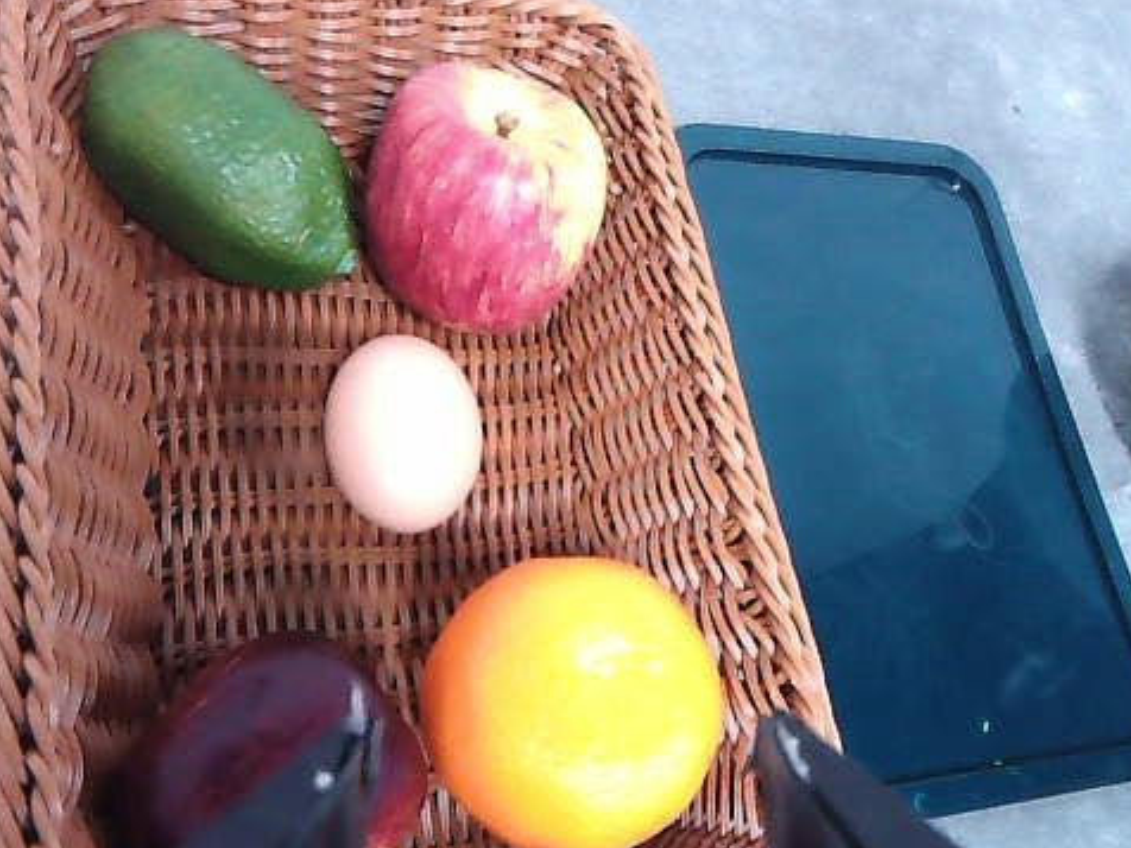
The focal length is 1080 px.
Measure the width of the egg from the image. In cm, please.
about 4.3 centimetres
How wide does the hand have to open to take the avocado (cm)?
about 5.4 centimetres
Exceeds 3.2 centimetres in width: the apple? Yes or no?
yes
How do the egg and the dark red fruit compare, which is closer to the camera?
the dark red fruit
